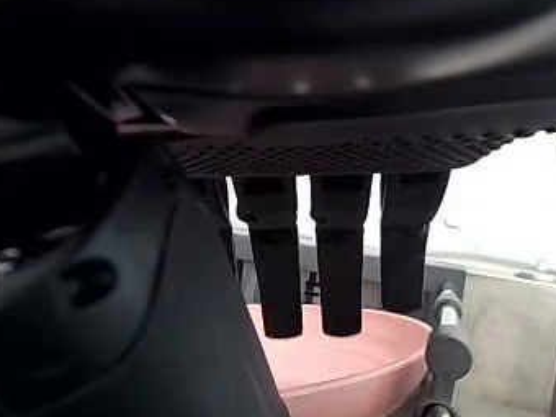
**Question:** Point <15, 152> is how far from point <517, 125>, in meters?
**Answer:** Roughly 0.062 m.

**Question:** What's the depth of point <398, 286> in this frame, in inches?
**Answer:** 6.1 in from the camera.

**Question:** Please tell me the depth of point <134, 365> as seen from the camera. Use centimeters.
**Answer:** 5.6 cm, roughly.

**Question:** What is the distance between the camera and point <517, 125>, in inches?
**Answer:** About 2.5 in.

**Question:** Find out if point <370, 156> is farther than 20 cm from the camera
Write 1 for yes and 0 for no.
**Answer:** 0

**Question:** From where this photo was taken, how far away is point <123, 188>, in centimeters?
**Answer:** 5.8 cm from the camera.

